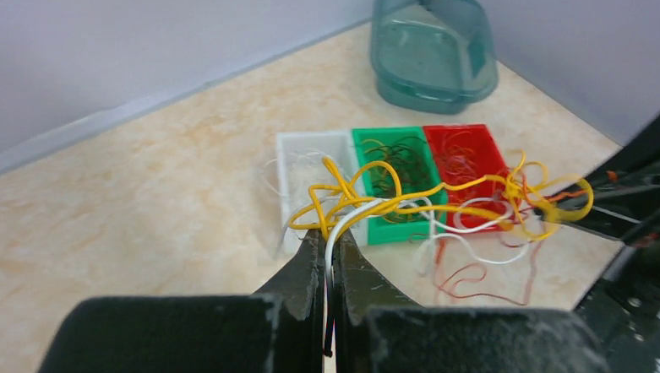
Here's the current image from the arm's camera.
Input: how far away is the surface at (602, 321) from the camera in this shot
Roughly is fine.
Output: 533 millimetres
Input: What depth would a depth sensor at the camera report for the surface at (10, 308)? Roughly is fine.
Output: 465 millimetres
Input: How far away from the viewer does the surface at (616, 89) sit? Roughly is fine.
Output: 767 millimetres
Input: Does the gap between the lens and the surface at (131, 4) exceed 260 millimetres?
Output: yes
